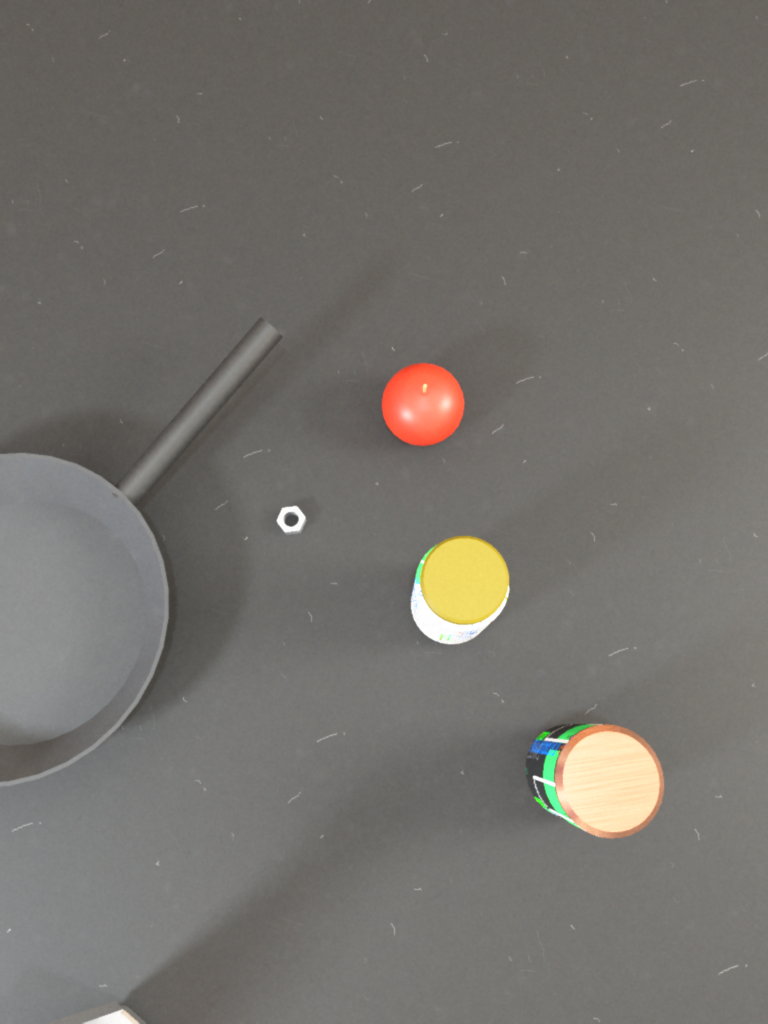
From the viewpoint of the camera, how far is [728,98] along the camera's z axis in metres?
0.78

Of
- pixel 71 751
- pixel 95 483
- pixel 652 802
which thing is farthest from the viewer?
pixel 95 483

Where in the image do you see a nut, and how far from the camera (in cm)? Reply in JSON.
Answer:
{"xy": [289, 512], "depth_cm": 68.2}

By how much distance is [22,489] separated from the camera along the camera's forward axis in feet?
2.22

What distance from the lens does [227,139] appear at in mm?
769

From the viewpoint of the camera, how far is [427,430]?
0.66 meters

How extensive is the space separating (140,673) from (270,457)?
0.637 feet

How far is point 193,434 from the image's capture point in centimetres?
65.2

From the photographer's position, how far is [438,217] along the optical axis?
750 millimetres

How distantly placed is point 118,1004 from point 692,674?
47.2cm

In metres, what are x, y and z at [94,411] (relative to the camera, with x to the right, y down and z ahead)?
(-0.235, -0.082, 0.710)

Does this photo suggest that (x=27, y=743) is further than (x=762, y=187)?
No

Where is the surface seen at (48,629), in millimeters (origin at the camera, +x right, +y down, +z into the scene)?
(-255, 89, 664)

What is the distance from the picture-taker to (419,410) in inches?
25.59

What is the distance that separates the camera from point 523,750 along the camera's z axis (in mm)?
647

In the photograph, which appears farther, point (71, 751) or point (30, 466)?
point (30, 466)

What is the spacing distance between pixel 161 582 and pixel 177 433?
0.11m

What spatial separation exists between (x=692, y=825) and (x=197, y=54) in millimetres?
768
